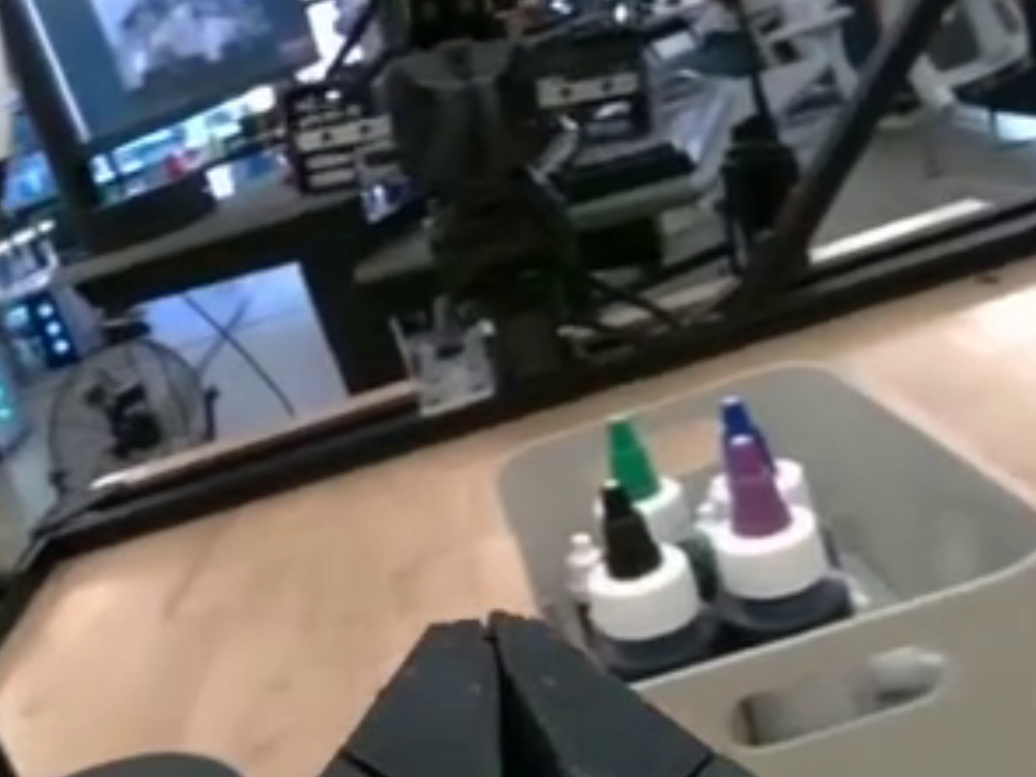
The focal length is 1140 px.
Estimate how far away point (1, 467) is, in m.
4.716
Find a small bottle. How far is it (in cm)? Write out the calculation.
Pixel: (652, 617)
Edges: (602, 523), (671, 669)
Size in the image = √((671 - 602)² + (669 - 523)²) = 161 px
Actual size ≈ 4.1 cm
Depth = focal length × actual size / size in the image = 1140 × 4.1 / 161 = 29.0 cm
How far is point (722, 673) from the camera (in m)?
0.283
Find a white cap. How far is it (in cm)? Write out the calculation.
Pixel: (768, 565)
Edges: (720, 569), (822, 543)
Size in the image = √((822 - 720)² + (569 - 543)²) = 105 px
Actual size ≈ 2.6 cm
Depth = focal length × actual size / size in the image = 1140 × 2.6 / 105 = 28.2 cm
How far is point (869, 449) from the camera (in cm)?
40.8
